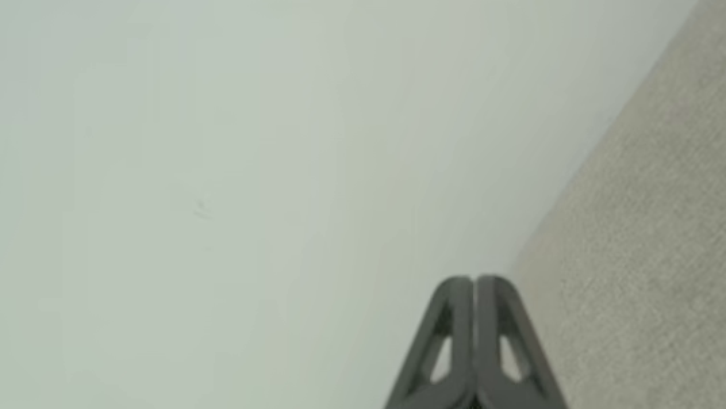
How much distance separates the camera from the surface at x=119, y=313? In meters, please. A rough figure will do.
Around 0.80m.
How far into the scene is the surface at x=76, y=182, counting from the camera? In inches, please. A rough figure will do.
Around 28in.
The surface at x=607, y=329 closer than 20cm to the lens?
No.
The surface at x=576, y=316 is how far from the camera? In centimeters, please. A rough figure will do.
Around 33cm.
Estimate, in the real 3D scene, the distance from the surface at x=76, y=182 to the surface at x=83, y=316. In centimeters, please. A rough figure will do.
Around 18cm.
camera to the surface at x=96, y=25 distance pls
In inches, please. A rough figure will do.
Around 25in.
